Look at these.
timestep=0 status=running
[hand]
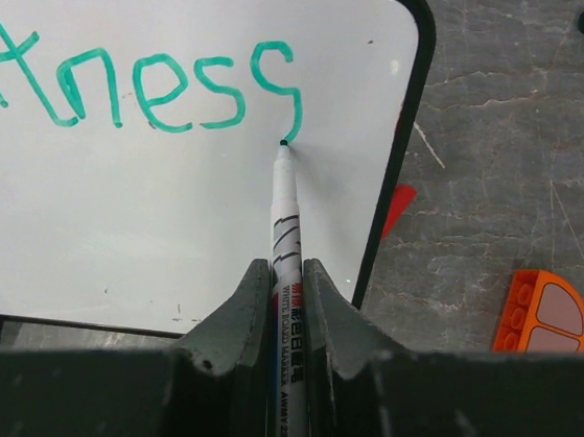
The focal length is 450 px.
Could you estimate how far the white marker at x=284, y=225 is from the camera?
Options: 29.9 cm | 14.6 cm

14.6 cm

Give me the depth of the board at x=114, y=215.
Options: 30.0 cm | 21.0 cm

21.0 cm

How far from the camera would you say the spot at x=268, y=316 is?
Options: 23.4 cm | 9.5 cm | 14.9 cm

9.5 cm

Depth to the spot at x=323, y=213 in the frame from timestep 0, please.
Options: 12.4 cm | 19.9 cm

19.9 cm

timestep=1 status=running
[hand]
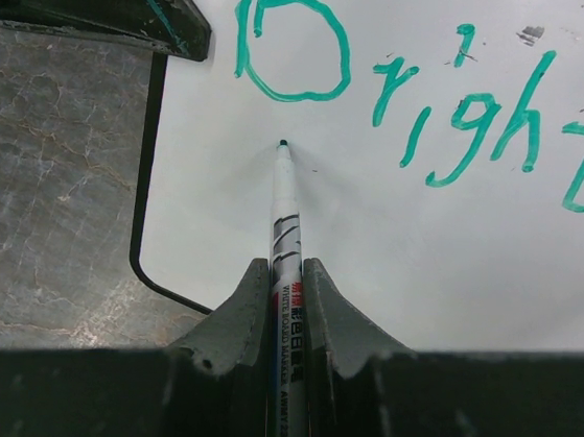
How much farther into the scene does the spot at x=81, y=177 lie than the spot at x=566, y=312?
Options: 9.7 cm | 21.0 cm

9.7 cm

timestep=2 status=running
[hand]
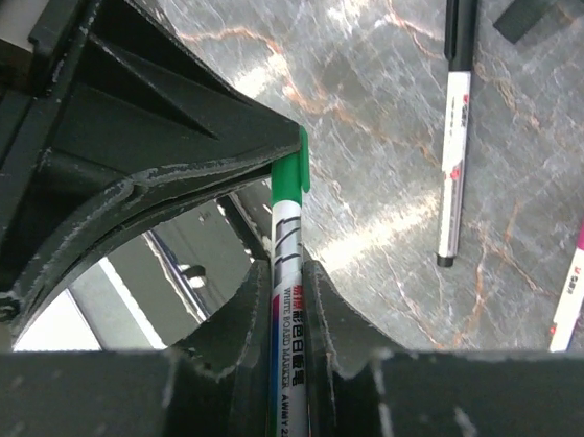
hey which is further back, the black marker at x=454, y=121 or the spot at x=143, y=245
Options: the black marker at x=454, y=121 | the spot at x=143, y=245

the spot at x=143, y=245

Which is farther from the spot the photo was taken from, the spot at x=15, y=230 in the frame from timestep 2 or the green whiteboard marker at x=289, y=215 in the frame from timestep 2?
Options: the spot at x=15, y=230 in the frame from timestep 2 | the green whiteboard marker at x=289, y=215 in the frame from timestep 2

the green whiteboard marker at x=289, y=215 in the frame from timestep 2

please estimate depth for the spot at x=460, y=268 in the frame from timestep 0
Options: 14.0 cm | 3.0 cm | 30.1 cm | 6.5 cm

30.1 cm

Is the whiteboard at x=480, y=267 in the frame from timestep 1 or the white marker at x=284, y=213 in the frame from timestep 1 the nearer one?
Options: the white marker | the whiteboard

the white marker

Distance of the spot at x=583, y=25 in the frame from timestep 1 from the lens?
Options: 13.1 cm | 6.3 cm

13.1 cm

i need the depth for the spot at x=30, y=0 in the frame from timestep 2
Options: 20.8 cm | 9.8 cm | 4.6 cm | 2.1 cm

9.8 cm

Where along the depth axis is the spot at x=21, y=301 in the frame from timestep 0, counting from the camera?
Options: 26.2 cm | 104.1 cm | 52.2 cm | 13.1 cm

26.2 cm

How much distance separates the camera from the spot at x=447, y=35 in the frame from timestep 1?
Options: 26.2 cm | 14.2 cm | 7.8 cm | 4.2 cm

14.2 cm

